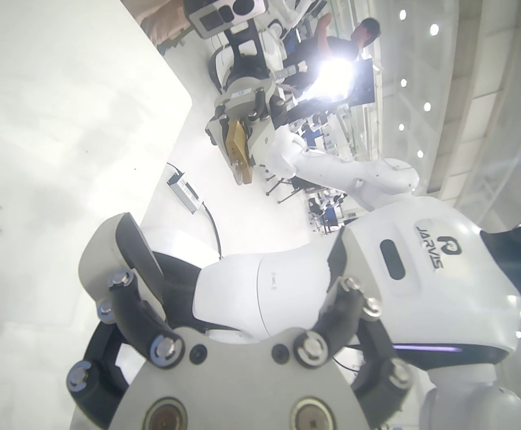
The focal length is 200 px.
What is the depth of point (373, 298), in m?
0.079
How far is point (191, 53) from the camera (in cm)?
197.0
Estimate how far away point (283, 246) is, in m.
3.052
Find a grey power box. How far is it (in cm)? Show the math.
Position in the image: (176, 183)
Opposite edges: (173, 175), (199, 207)
Apparent size = sqrt((199 - 173)**2 + (207 - 175)**2) = 41 px
True size ~ 27.5 cm
Depth = focal length * true size / apparent size = 200 * 27.5 / 41 = 134.1 cm
